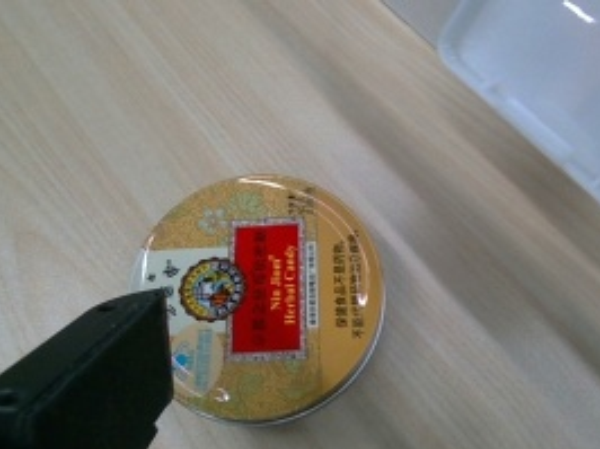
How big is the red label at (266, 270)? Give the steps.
Real span ≈ 3.5 cm
Edges: (266, 226), (266, 350)
Apparent span = 350 - 226 = 124 px
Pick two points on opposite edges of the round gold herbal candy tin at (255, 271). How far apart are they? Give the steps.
Real span ≈ 7.0 cm
Edges: (222, 181), (308, 409)
Apparent span = √((308 - 222)² + (409 - 181)²) = 244 px
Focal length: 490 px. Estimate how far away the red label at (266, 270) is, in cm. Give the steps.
Distance from the camera = focal length × real span / apparent span = 490 × 3.5 / 124 = 13.8 cm
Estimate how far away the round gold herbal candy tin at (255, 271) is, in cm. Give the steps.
Distance from the camera = focal length × real span / apparent span = 490 × 7.0 / 244 = 14.1 cm
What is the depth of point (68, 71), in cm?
18.8
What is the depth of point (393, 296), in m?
0.156
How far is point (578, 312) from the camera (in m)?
0.154
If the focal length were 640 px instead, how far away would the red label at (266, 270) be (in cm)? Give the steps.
Distance from the camera = focal length × real span / apparent span = 640 × 3.5 / 124 = 18.1 cm
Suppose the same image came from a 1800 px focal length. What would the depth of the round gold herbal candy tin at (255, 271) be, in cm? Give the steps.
Distance from the camera = focal length × real span / apparent span = 1800 × 7.0 / 244 = 51.6 cm
